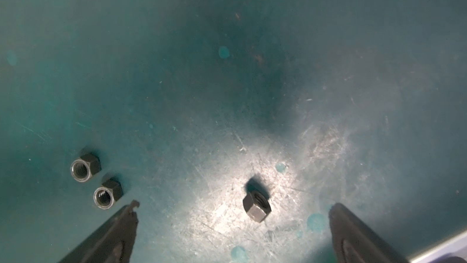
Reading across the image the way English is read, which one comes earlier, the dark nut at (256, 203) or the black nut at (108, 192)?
the black nut
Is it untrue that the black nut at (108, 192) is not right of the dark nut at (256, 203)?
no
